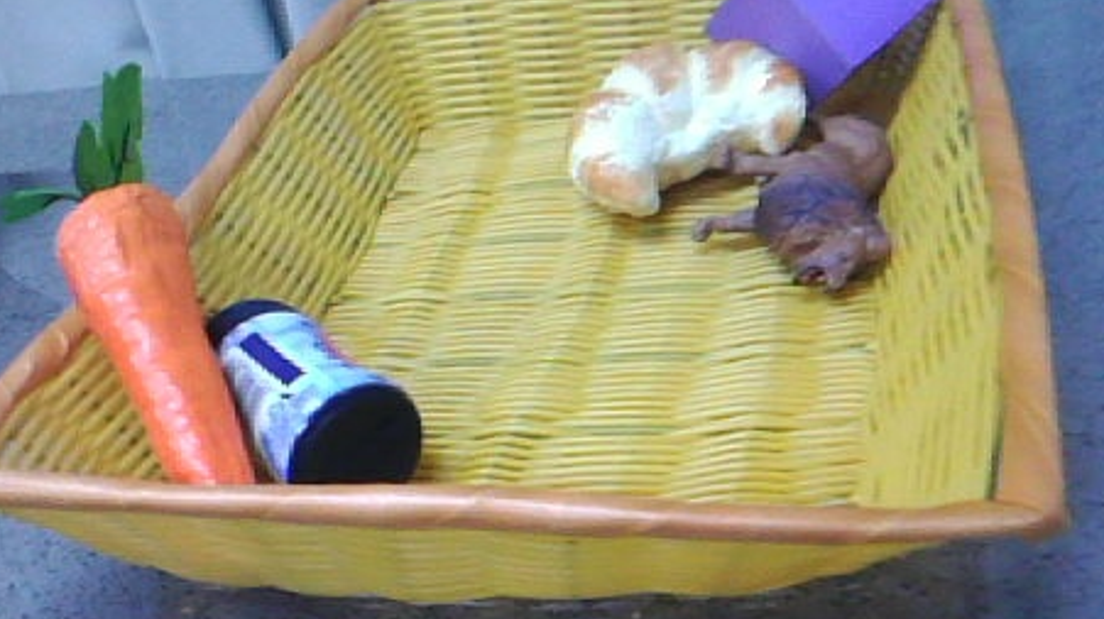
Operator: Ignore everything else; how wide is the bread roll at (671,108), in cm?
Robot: 5.7 centimetres.
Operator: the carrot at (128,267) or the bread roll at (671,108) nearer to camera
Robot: The carrot.
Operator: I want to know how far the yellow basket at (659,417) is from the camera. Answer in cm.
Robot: 40.1 centimetres.
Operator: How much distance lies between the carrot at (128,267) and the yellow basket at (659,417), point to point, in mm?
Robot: 176 millimetres.
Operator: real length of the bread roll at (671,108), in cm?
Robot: 9.4 centimetres.
